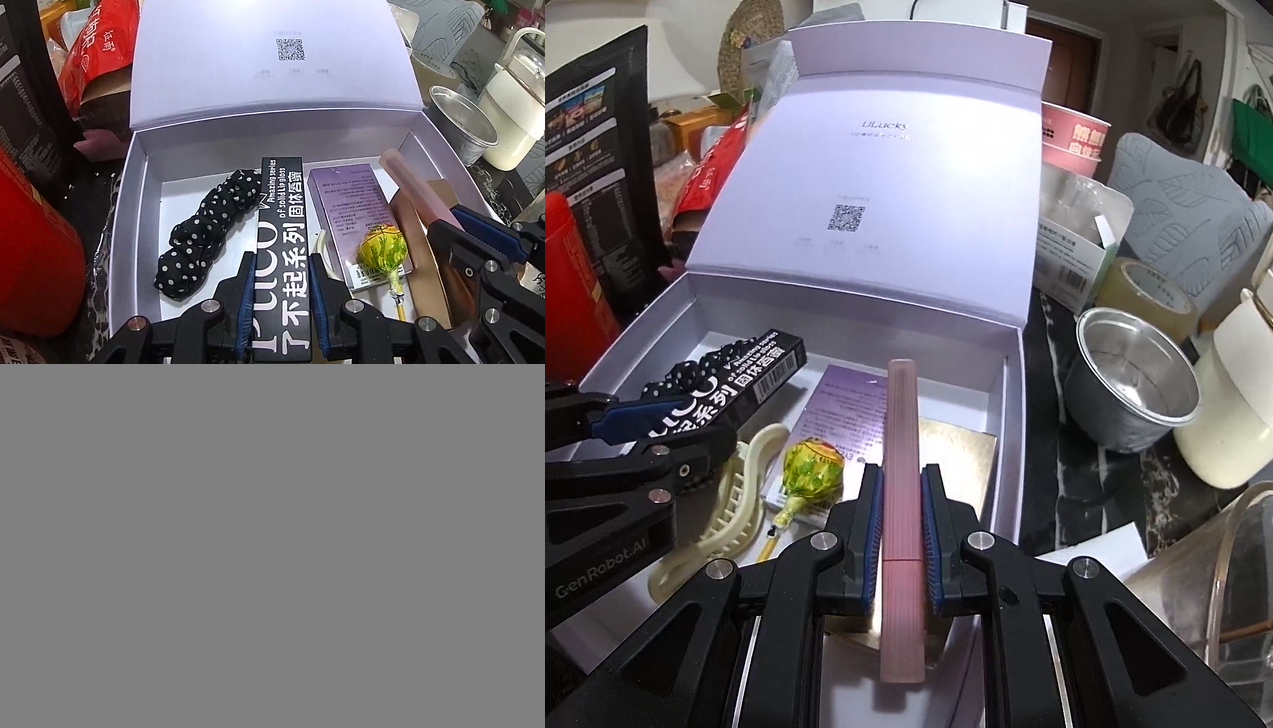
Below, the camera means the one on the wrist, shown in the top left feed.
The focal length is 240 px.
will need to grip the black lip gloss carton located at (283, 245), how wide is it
Just about 2.3 cm.
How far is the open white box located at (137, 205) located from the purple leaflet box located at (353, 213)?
13.5 cm
